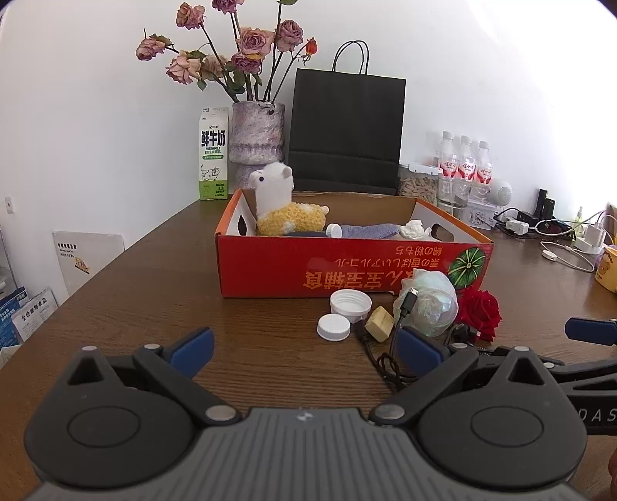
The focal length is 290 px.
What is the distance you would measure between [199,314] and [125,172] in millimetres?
746

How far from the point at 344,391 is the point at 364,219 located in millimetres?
367

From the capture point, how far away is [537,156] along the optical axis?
0.658 m

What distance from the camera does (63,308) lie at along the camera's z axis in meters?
0.237

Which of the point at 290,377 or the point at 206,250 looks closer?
the point at 290,377

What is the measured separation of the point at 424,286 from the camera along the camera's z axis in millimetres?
240

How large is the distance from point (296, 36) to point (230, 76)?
0.196 m

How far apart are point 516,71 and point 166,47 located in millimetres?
961

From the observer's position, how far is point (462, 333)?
207 millimetres

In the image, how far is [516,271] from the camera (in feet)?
1.329

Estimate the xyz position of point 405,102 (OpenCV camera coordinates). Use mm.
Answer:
(263, -408, 647)

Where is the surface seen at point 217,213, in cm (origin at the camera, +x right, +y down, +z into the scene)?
(-18.5, -9.2, 57.8)

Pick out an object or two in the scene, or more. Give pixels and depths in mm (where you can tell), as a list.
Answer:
- beige block [380, 328]: 239 mm
- plush alpaca [285, 207]: 417 mm
- black cable [390, 358]
- red cardboard box [347, 265]: 289 mm
- wooden table [154, 292]: 292 mm
- crumpled tissue [415, 229]: 360 mm

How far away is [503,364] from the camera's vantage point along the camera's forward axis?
7.3cm

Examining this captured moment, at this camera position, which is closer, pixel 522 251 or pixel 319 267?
pixel 319 267

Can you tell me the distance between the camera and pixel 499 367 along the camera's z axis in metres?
0.072

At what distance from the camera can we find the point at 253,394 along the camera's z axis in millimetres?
186

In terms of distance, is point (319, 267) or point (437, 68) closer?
point (319, 267)
